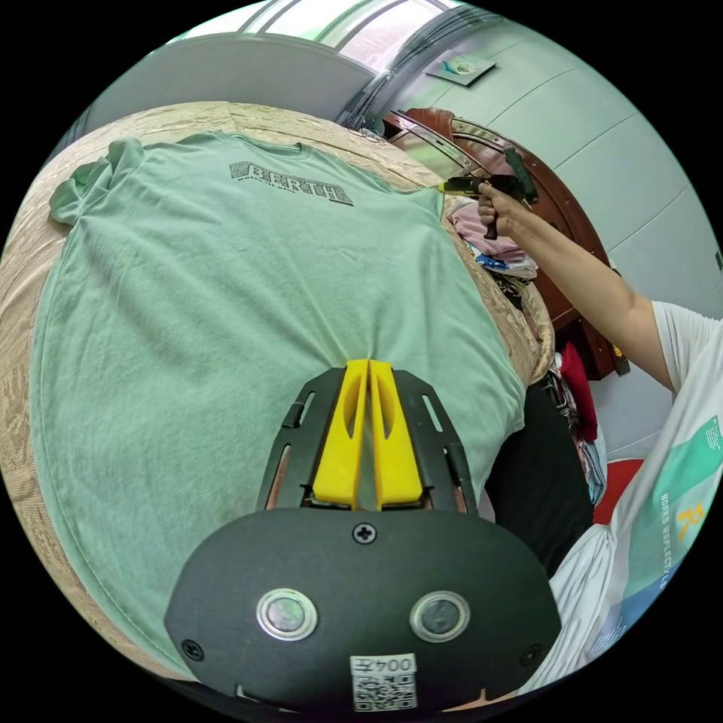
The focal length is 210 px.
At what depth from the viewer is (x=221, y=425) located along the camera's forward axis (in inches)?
4.01

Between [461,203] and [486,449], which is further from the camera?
[461,203]

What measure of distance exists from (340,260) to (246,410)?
183mm

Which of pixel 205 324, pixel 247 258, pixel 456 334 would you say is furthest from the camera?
pixel 456 334

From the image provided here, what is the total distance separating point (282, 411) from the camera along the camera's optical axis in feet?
0.405

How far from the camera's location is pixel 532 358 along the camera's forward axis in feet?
1.599

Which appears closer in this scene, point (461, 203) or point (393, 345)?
point (393, 345)

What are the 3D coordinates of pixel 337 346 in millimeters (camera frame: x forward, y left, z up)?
(165, 22, 17)

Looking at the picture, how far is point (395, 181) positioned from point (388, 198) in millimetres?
320

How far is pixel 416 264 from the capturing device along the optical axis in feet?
0.981

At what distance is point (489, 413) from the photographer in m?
0.247

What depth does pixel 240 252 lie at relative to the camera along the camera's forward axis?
0.153 metres

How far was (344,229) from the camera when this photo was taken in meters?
0.252

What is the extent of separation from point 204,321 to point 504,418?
0.365 m

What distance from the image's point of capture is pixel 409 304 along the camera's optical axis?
239 millimetres

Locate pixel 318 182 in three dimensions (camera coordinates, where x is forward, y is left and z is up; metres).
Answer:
(0.283, 0.082, 0.328)

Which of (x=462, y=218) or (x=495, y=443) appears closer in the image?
(x=495, y=443)

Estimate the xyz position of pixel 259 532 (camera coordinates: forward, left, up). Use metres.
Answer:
(0.043, 0.029, -0.045)

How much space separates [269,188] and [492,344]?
42.6 cm

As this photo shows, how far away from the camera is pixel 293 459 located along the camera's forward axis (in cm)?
7.0

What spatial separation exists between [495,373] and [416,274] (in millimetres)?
194

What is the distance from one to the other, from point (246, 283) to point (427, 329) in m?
0.190

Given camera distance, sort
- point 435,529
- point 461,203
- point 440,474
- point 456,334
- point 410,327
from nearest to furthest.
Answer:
1. point 435,529
2. point 440,474
3. point 410,327
4. point 456,334
5. point 461,203
